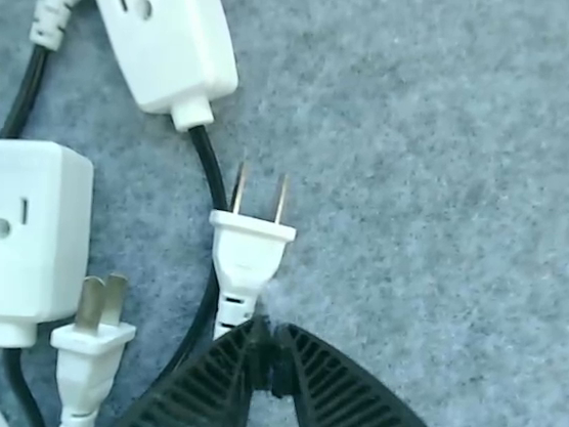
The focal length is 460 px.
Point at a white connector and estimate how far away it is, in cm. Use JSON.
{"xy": [172, 47], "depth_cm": 12.6}
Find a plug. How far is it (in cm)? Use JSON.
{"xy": [31, 186], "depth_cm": 12.3}
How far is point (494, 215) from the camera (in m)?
0.14
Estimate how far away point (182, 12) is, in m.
0.12
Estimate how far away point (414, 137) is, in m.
0.14
